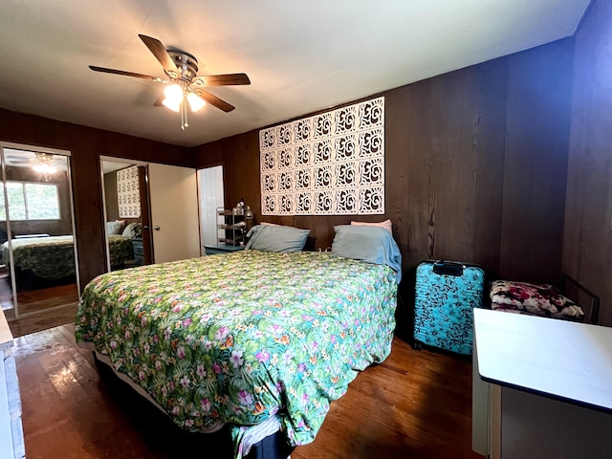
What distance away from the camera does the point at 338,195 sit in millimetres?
2982

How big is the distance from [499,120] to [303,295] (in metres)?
2.15

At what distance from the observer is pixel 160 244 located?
13.9 ft

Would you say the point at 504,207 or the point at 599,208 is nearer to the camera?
the point at 599,208

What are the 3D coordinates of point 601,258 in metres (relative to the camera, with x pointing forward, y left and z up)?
(1.30, -1.55, -0.15)

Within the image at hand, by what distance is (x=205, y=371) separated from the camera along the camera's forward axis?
3.38ft

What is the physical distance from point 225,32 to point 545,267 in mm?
2932

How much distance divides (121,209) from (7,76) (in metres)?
3.21

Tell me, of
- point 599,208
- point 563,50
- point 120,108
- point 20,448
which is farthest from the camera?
point 120,108

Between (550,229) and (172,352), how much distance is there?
2665 mm

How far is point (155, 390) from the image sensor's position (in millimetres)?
1289

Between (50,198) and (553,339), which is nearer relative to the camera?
(553,339)

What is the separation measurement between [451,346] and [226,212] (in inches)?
131

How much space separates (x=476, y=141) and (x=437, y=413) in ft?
6.88

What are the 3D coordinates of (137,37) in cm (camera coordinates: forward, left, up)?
(175, 119, 135)

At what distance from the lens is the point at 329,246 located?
312cm

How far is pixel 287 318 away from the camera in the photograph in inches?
44.7

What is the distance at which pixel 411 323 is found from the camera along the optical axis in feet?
8.20

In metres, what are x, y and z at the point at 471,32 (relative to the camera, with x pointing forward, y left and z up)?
(1.74, -1.16, 1.37)

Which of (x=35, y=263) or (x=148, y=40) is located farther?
(x=35, y=263)

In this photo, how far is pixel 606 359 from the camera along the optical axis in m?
0.73

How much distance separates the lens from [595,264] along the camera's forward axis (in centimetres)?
137

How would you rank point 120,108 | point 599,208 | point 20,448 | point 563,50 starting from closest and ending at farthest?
point 20,448
point 599,208
point 563,50
point 120,108
